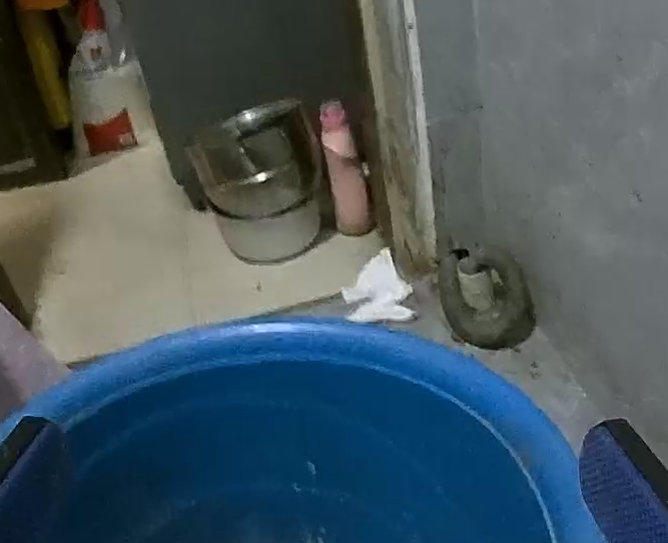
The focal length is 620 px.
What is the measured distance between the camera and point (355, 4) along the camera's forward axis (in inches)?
31.23

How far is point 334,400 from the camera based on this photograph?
0.31 metres

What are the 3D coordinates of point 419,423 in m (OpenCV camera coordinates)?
(0.041, 0.072, 0.286)

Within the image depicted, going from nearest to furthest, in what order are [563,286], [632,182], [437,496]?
[437,496] < [632,182] < [563,286]

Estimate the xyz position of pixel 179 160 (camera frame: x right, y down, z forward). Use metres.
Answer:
(-0.307, -0.219, 1.187)

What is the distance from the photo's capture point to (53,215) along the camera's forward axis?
1394 millimetres

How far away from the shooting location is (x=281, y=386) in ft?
1.03

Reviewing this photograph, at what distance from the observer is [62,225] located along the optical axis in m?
1.35

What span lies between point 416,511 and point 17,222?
54.46 inches

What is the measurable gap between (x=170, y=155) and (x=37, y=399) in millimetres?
964

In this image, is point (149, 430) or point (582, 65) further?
point (582, 65)

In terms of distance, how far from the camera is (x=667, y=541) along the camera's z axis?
7.4 centimetres

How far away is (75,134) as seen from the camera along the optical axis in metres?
1.61

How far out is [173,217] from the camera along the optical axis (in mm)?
1270

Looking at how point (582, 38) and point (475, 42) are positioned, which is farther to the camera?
point (475, 42)

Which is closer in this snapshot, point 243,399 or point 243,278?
point 243,399

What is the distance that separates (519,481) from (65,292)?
1.08m

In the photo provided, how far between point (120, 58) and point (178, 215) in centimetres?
58.3

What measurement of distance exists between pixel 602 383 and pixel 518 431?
1.757 feet

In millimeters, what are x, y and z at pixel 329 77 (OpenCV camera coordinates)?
(-7, -376, 1157)

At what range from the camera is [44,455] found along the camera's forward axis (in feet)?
0.31

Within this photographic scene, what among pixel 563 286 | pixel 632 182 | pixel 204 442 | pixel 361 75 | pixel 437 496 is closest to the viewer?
pixel 437 496

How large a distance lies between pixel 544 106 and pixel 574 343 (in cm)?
30.2
